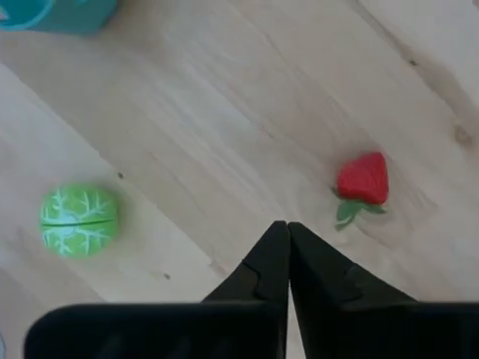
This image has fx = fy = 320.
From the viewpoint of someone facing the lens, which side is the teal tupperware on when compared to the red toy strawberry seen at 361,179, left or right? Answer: right
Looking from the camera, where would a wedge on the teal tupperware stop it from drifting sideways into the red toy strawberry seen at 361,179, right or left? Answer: right
